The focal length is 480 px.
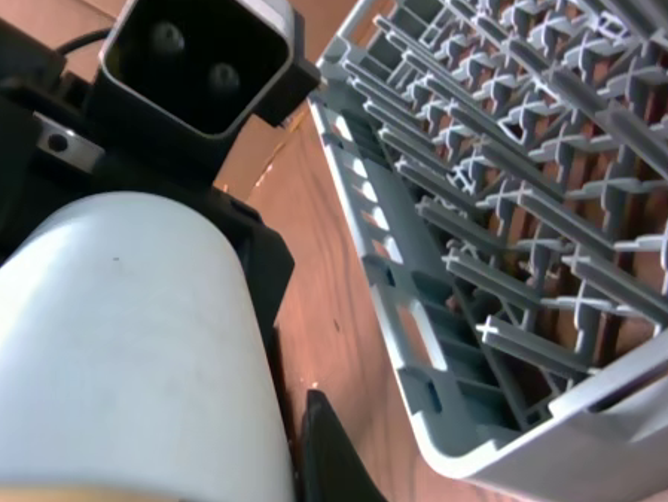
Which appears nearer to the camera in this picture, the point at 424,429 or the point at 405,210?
the point at 424,429

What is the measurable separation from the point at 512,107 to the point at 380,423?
0.28 metres

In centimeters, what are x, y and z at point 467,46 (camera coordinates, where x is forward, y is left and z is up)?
(49.3, -13.0, 20.1)

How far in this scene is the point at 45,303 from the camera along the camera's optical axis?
0.07 meters

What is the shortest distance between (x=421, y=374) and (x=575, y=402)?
0.318 ft

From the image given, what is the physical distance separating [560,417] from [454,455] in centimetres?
6.2

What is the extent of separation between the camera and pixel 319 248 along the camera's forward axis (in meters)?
0.62

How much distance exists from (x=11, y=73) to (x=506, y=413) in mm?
319

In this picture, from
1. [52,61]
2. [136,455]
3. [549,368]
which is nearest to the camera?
[136,455]

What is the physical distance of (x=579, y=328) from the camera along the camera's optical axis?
293 mm

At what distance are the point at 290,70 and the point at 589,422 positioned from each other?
183 millimetres

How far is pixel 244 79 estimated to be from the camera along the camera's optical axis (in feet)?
0.46

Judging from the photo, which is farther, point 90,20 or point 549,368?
point 90,20

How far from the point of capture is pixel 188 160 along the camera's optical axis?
15.7 centimetres

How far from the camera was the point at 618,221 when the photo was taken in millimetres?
305

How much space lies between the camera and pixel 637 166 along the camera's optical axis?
31.0cm

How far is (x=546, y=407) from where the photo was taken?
29.5 centimetres

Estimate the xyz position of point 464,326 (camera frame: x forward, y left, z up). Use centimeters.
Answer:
(35.1, -9.1, -5.4)

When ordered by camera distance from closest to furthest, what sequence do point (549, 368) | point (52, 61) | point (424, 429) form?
point (52, 61) < point (424, 429) < point (549, 368)

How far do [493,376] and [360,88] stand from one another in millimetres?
298

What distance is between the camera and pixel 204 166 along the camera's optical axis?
160mm

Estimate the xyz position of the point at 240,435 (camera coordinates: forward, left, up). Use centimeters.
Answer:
(6.5, 1.3, -2.5)

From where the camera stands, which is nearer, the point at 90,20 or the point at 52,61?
the point at 52,61
